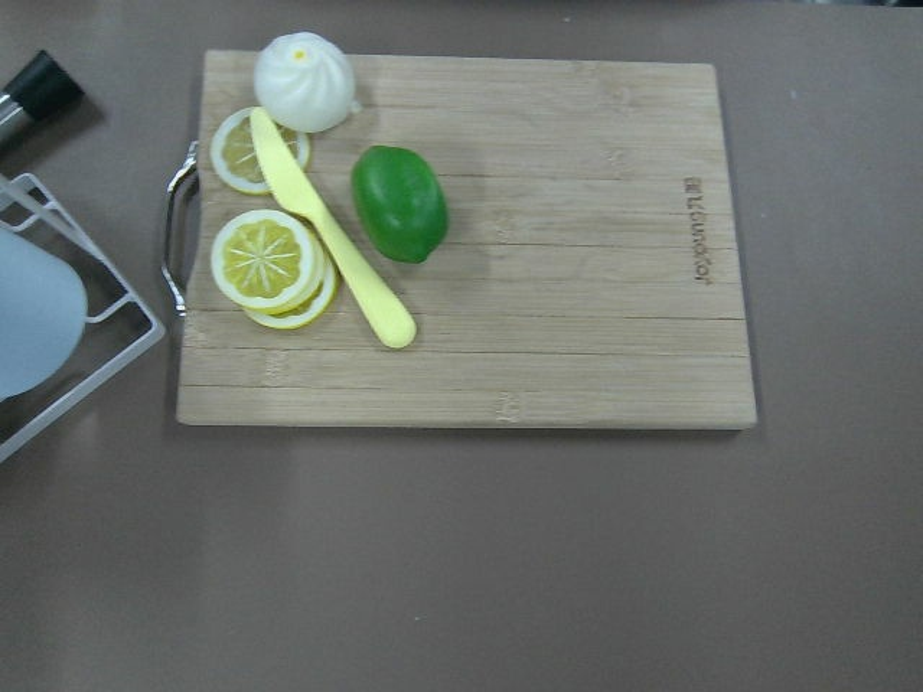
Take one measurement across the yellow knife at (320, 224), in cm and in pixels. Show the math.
Real span: about 16.9 cm
Edge pixels: (249, 125), (406, 346)
Span in pixels = sqrt((406 - 249)^2 + (346 - 125)^2) = 271 px
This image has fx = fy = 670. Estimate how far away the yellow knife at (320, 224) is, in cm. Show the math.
Depth = focal length * real span / span in pixels = 670 * 16.9 / 271 = 41.8 cm
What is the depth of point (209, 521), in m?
0.375
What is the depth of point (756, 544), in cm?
38.7
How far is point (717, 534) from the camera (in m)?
0.387
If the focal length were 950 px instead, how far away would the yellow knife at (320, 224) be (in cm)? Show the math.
Depth = focal length * real span / span in pixels = 950 * 16.9 / 271 = 59.2 cm
